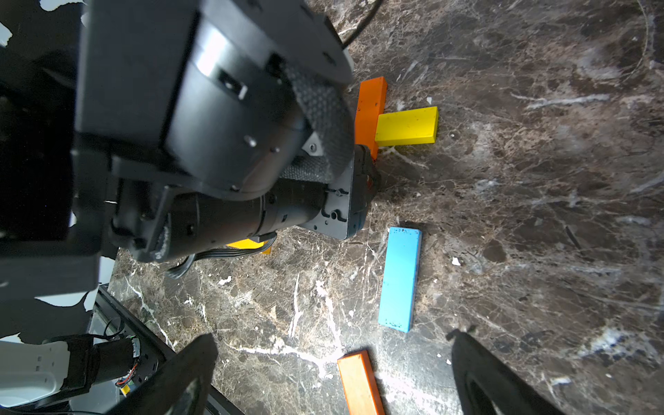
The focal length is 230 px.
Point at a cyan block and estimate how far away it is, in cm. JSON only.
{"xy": [404, 239], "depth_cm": 22.0}
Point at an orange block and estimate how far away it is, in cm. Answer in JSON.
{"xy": [360, 389], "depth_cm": 21.7}
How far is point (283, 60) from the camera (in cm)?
6.1
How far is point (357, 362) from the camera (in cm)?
22.2
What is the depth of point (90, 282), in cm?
9.0
